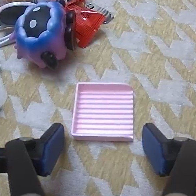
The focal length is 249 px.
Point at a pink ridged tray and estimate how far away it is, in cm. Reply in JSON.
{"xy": [104, 114], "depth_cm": 17.4}
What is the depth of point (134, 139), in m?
0.166
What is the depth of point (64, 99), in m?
0.189
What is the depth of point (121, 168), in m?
0.156
